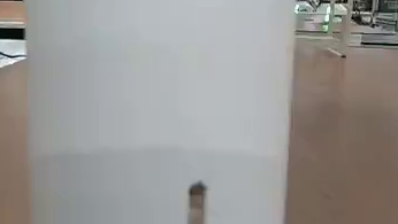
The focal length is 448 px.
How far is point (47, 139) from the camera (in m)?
0.090
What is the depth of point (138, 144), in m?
0.082
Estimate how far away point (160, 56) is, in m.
0.079
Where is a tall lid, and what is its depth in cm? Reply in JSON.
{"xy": [162, 45], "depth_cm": 7.8}
